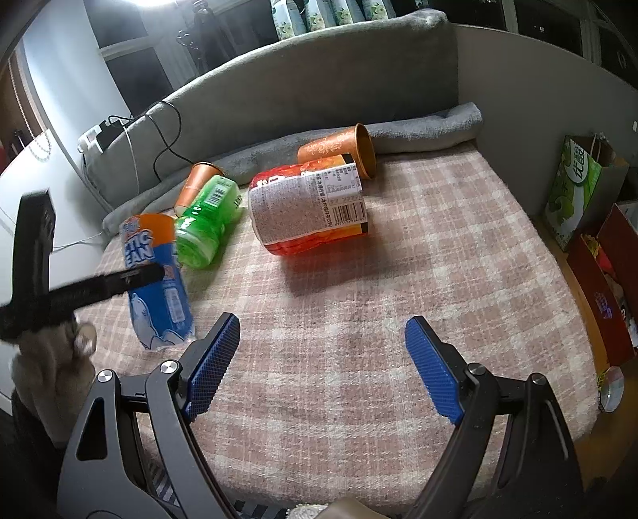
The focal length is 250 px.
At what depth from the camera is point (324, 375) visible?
165mm

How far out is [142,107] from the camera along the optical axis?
672 mm

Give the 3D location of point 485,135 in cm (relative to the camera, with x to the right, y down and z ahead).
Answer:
(28.9, -20.5, 32.3)

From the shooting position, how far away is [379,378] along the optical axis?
0.499ft

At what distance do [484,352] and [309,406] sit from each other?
5.20 inches

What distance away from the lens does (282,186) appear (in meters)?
0.194

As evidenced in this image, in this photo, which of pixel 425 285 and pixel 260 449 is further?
pixel 425 285

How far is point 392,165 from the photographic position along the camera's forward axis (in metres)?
0.303

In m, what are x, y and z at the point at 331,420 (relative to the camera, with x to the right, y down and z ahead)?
(0.007, 0.117, 0.141)

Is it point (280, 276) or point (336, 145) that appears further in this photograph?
point (336, 145)

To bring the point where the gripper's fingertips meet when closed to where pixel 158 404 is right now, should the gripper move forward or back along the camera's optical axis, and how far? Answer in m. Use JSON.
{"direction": "back", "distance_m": 0.079}

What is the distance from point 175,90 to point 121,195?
74.2cm

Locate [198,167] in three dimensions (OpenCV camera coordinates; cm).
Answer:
(-19.5, -13.6, 34.1)

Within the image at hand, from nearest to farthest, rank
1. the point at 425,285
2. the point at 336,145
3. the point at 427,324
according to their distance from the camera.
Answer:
the point at 427,324 < the point at 425,285 < the point at 336,145

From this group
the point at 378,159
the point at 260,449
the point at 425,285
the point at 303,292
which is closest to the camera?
the point at 260,449

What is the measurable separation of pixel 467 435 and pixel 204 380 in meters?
0.084

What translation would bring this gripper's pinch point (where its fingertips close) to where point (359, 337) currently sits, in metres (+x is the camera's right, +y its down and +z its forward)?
(0.028, 0.028, 0.047)

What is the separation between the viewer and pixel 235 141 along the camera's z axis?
0.376m

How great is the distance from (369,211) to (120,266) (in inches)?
18.52

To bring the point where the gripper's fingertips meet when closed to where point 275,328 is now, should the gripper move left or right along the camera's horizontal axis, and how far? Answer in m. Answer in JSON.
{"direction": "left", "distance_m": 0.039}

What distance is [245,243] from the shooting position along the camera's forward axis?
290 mm

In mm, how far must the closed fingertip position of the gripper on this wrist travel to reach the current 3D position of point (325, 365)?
62

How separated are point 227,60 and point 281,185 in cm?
114.3

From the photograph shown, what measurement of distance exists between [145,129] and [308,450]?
1.763ft

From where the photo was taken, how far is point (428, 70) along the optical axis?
10.26 inches

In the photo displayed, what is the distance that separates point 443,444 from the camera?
4.24 inches

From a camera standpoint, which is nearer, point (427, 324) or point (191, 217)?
point (427, 324)
